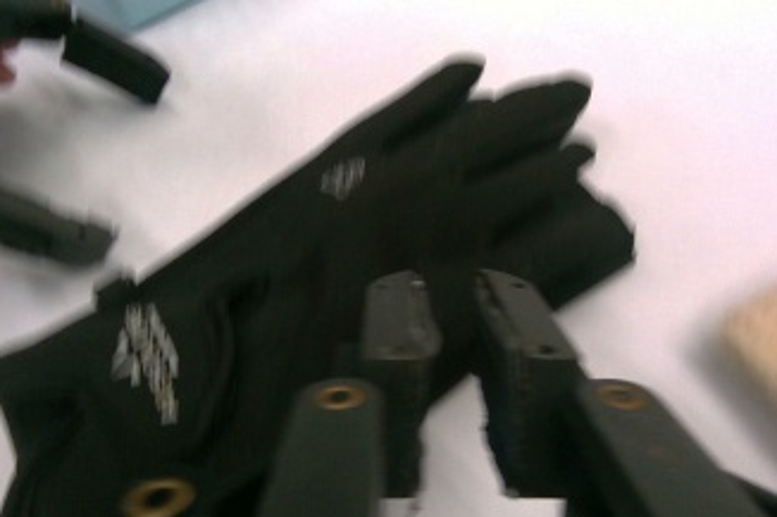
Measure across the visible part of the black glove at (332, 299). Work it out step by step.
True size ≈ 21.1 cm
Edge pixels: (8, 505), (575, 145)
Apparent size = √((575 - 8)² + (505 - 145)²) = 672 px
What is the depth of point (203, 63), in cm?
25.6
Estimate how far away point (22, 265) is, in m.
0.194
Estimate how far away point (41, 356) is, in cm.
16.0
